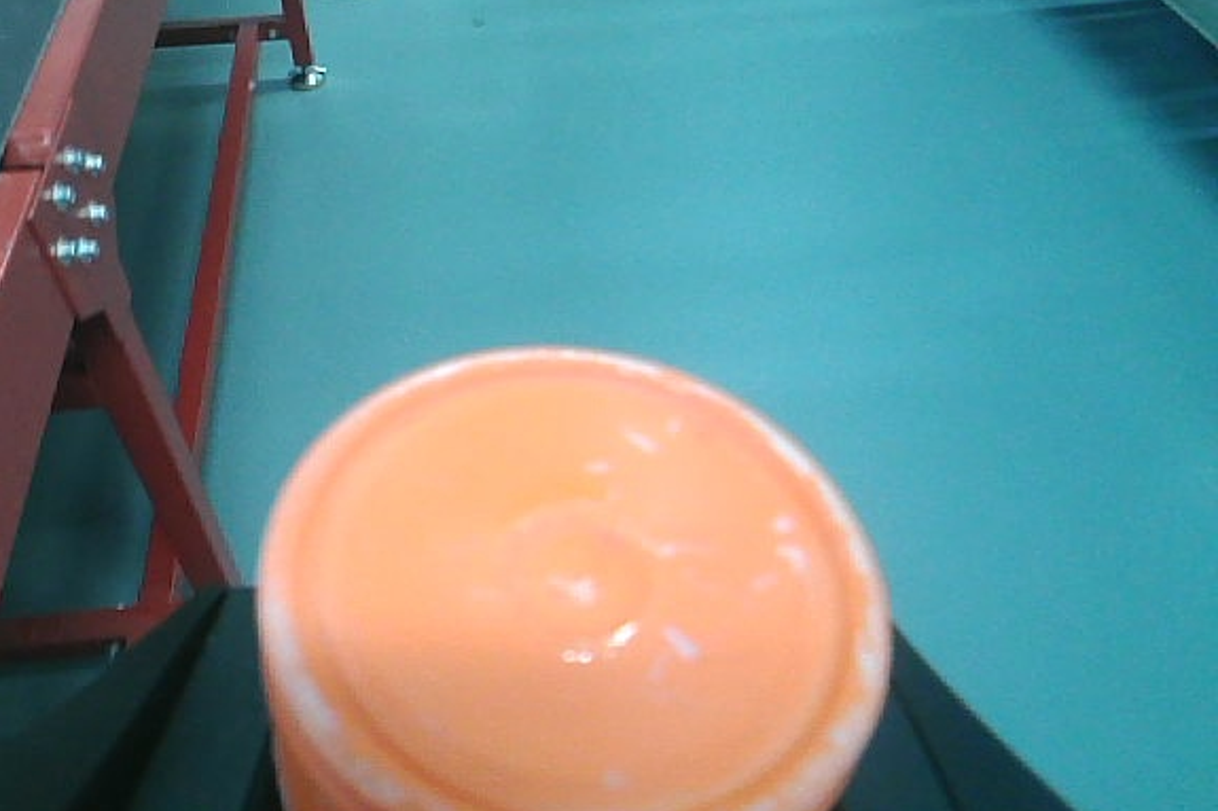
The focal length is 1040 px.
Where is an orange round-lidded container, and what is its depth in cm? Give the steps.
Position in the image: (572, 600)
Endpoints: (259, 627), (890, 627)
Apparent span = 890 - 259 = 631 px
Actual span ≈ 5.1 cm
Distance from the camera = focal length × actual span / apparent span = 1040 × 5.1 / 631 = 8.4 cm
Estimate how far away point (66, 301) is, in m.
0.716
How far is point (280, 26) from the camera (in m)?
2.129
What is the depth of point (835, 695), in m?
0.080
